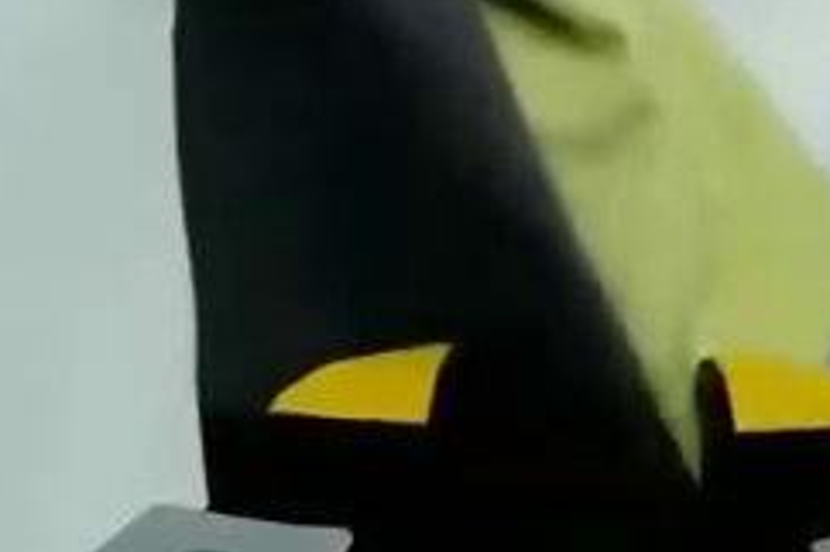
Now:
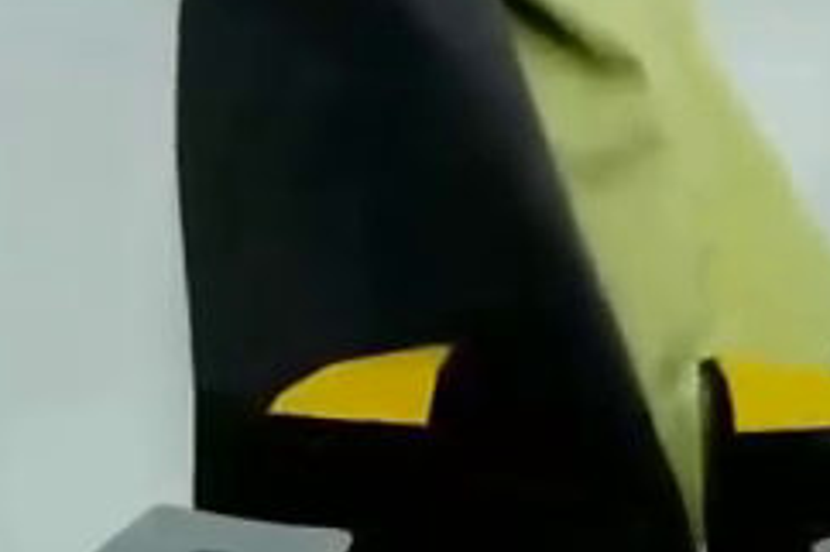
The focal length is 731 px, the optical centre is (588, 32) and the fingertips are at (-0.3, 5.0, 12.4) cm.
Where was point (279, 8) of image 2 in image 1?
[260, 20]
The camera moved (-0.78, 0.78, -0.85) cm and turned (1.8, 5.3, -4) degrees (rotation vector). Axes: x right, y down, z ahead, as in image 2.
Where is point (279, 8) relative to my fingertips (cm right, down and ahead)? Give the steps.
Same point in image 1: (260, 20)
Lens distortion: too large to triangulate
Depth by eye ≈ 16.1 cm
Right of the camera ≈ -7.3 cm
Down from the camera ≈ -0.6 cm
Offset = (right, down, depth) - fingertips = (-7.3, -0.6, 16.1) - (-0.3, 5.0, 12.4) = (-7.0, -5.6, 3.7) cm
Between the fingers? no
